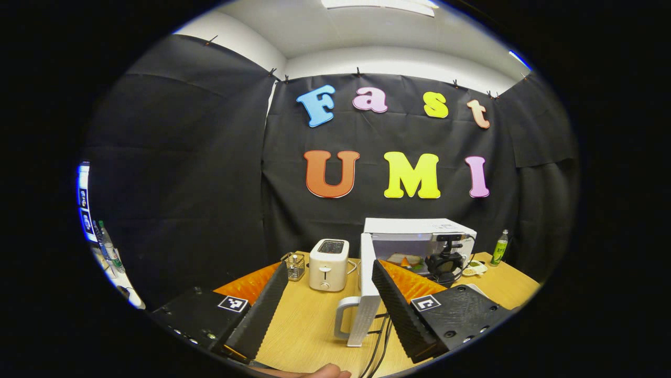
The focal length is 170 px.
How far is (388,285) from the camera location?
0.10 m

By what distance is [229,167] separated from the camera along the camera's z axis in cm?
74.6

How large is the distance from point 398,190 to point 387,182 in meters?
0.07

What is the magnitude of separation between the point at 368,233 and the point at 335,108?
0.87 meters

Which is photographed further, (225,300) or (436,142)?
(436,142)

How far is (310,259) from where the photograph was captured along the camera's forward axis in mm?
479

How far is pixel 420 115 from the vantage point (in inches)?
33.38

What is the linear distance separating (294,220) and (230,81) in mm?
1046

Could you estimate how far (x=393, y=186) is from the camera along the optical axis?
0.87m

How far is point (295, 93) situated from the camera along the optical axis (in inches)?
38.19

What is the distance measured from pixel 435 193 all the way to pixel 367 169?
1.388ft

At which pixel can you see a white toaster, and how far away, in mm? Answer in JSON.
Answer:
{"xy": [328, 257], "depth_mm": 477}

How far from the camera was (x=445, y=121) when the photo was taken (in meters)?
0.81

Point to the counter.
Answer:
[309, 325]

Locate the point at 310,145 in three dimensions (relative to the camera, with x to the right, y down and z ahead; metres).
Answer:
(-0.139, -0.312, 0.950)

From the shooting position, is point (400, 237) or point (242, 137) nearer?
point (400, 237)

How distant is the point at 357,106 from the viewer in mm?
916

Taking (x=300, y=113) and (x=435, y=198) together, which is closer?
(x=435, y=198)

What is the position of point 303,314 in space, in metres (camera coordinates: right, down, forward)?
(-0.084, 0.390, 0.346)
